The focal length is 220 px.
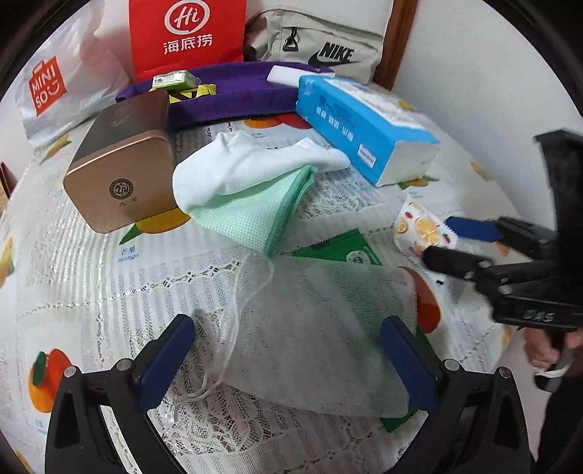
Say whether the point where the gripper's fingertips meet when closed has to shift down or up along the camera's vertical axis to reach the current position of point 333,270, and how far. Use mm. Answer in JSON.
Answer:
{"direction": "up", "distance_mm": 24}

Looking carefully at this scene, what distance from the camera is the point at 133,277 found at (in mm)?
116

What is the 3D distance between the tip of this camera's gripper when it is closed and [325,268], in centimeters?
3.5

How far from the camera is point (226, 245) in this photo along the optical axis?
13.7 cm

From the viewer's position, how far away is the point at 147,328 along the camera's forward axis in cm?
10.3

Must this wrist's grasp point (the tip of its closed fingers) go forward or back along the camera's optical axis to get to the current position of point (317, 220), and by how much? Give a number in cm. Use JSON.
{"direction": "forward", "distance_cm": 2.6}

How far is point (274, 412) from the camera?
90 mm

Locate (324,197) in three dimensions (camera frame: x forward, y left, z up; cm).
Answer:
(17.0, -2.8, 4.3)

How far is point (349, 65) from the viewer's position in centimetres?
37.6

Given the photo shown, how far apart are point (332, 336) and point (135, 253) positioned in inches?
5.30

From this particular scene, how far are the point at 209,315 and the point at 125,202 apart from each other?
0.098 metres

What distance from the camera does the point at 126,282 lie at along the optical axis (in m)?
0.114

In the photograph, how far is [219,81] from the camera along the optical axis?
0.303m

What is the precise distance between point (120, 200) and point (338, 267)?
0.154m

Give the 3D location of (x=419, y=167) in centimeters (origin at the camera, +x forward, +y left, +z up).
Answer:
(19.1, -13.7, 8.9)

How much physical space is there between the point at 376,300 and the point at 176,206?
0.152 m

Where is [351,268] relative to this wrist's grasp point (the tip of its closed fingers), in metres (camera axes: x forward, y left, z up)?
(0.008, -0.041, 0.025)

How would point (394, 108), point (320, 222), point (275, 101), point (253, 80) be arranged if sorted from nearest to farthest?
point (320, 222) → point (394, 108) → point (275, 101) → point (253, 80)

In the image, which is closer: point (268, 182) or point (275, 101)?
point (268, 182)

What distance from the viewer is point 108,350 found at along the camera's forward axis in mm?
89

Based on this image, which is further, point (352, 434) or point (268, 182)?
point (268, 182)

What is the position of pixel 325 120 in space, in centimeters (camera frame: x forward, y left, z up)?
(20.5, -4.0, 14.1)

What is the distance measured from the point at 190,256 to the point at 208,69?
0.379 m

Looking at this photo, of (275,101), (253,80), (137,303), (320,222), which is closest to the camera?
(137,303)

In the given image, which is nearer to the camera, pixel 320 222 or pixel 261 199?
pixel 261 199

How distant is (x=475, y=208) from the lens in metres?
0.212

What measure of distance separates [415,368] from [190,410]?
0.105 meters
